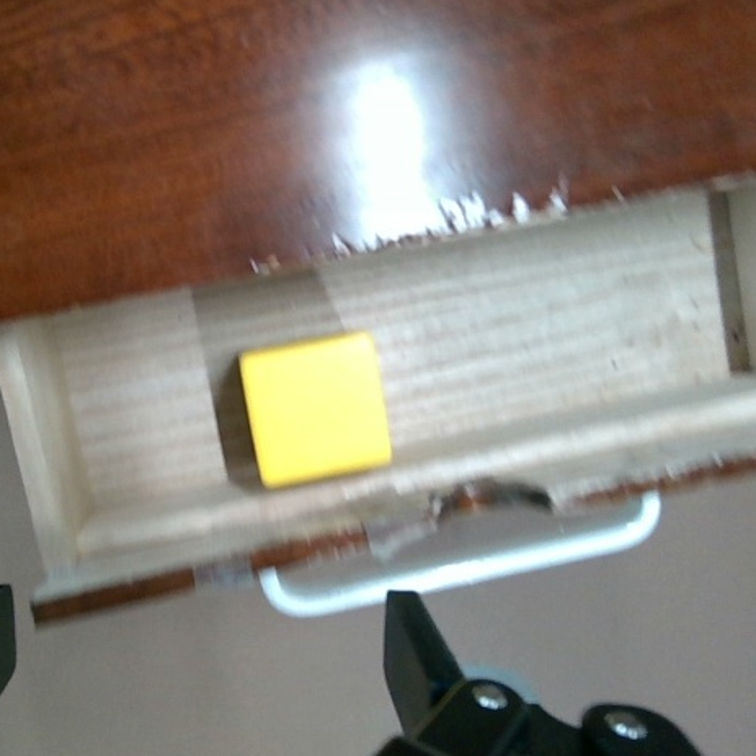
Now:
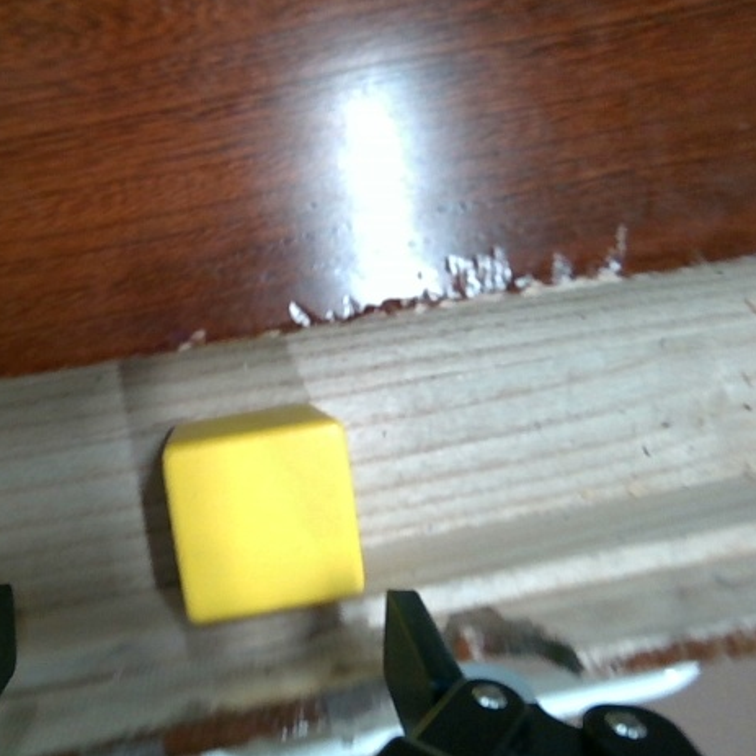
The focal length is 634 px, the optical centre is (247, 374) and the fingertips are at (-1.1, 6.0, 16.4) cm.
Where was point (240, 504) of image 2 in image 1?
[298, 396]
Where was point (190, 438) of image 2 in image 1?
[257, 352]
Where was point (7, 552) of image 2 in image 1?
[114, 456]
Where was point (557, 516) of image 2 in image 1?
[543, 417]
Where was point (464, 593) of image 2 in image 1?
[467, 465]
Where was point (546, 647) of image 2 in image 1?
[527, 495]
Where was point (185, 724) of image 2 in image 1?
[266, 549]
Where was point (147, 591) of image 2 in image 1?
[222, 480]
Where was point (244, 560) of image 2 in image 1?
[302, 438]
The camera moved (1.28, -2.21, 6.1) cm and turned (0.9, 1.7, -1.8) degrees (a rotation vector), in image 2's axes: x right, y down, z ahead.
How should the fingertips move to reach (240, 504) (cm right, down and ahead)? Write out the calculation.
In image 1: (298, 396)
Lens distortion: small
Without the rotation = (298, 396) rotated by (-0.9, -1.7, 1.8) degrees = (278, 407)
Parallax in y = 407 - 504 = -97 px
Pixels from centre = 407 - 374 = 33 px
Depth = (focal length * move down - pixels from centre * move ahead) / parallax = (634 * (-2.21) - 33 * 6.1) / (-97) = (-1401.14 - 201.3) / (-97) = -1602.44 / (-97) = 16.5 cm
Right of the camera = (x - centre x) * depth / focal length = (240 - 247) * 16.5 / 634 = -0.2 cm
Down from the camera = (y - centre y) * depth / focal length = (504 - 374) * 16.5 / 634 = 3.4 cm
Offset = (right, down, depth) - fingertips = (-0.2, 3.4, 16.5) - (-1.1, 6.0, 16.4) = (0.9, -2.6, 0.1) cm
Would the fingertips close on that exact spot? no
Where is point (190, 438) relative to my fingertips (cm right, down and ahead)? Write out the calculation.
In image 1: (257, 352)
Lens distortion: small
Without the rotation = (257, 352) rotated by (-0.9, -1.7, 1.8) degrees = (239, 362)
Parallax in y = 362 - 438 = -76 px
Pixels from centre = 362 - 374 = -12 px
Depth = (focal length * move down - pixels from centre * move ahead) / parallax = (634 * (-2.21) - (-12) * 6.1) / (-76) = (-1401.14 - (-73.2)) / (-76) = -1327.94 / (-76) = 17.5 cm
Right of the camera = (x - centre x) * depth / focal length = (190 - 247) * 17.5 / 634 = -1.6 cm
Down from the camera = (y - centre y) * depth / focal length = (438 - 374) * 17.5 / 634 = 1.8 cm
Offset = (right, down, depth) - fingertips = (-1.6, 1.8, 17.5) - (-1.1, 6.0, 16.4) = (-0.5, -4.2, 1.1) cm
Would the fingertips close on that exact spot? no
